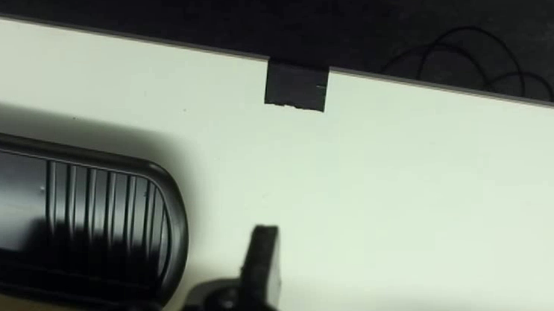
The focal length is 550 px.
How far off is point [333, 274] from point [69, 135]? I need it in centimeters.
about 26.2 cm
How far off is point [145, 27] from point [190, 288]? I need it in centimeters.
about 85.3 cm
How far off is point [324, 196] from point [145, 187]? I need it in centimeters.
about 15.6 cm
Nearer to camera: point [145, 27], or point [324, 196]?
point [324, 196]
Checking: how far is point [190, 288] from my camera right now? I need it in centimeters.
about 51.8 cm
